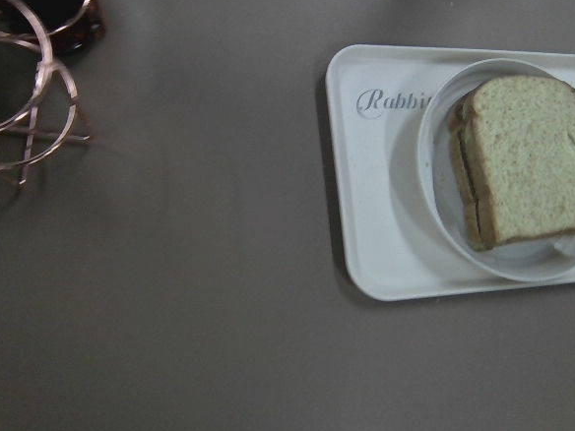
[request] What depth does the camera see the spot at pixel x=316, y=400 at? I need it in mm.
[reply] 357
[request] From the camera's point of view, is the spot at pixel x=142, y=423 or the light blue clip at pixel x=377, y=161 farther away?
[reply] No light blue clip in this image
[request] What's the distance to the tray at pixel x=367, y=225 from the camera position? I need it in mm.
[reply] 385
